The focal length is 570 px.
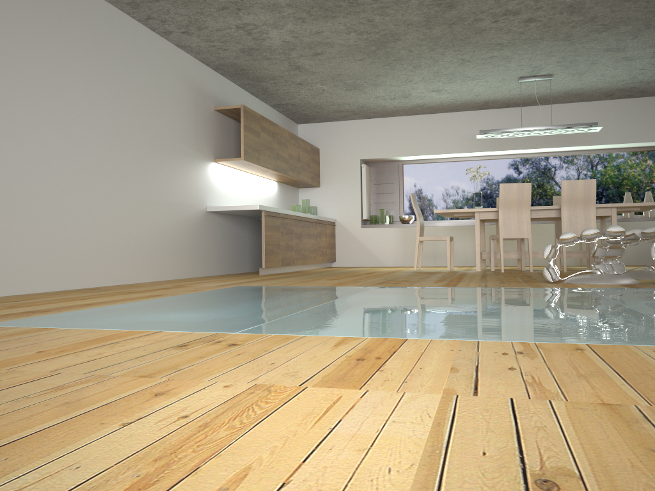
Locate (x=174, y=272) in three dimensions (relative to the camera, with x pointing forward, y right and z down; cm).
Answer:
(584, -157, 46)

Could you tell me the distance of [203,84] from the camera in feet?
21.4

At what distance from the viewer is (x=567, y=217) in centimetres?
630

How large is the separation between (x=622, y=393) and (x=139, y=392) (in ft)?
3.06

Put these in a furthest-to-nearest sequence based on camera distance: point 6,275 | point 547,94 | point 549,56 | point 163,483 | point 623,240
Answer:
point 547,94 → point 549,56 → point 623,240 → point 6,275 → point 163,483

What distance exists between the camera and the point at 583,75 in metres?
7.19

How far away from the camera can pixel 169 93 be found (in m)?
5.81

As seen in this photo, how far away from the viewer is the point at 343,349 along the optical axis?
1582 mm

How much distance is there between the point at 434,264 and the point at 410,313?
22.0 feet

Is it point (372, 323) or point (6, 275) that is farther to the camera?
point (6, 275)

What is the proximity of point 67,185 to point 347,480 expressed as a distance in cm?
427

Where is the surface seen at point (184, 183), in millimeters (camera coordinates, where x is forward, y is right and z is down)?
(6065, -1529, -478)

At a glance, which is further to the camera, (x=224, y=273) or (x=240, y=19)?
(x=224, y=273)

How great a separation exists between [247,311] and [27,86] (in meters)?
2.65

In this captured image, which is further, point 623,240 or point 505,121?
point 505,121

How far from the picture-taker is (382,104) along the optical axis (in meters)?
8.48

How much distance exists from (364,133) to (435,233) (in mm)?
2033

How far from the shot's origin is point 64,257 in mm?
4332

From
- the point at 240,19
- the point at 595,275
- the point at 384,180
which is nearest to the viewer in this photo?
the point at 595,275

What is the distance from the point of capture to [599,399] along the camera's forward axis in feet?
3.36

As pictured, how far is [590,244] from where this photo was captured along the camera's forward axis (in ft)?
21.6

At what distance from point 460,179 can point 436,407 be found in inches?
342

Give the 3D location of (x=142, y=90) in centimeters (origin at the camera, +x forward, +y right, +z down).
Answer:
(537, -175, -131)
